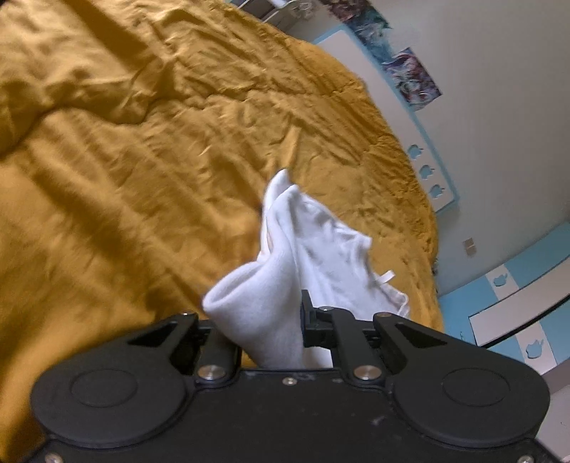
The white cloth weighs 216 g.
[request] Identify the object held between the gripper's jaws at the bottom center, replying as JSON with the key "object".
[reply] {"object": "white cloth"}
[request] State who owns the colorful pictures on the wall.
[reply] The photo doesn't show who owns the pictures, so I can't tell.
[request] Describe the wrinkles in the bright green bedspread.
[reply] The wrinkled bedspread is mustard yellow, not bright green.
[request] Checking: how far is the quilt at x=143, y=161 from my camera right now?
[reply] Around 13.7 centimetres.
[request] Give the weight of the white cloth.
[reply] 216 g
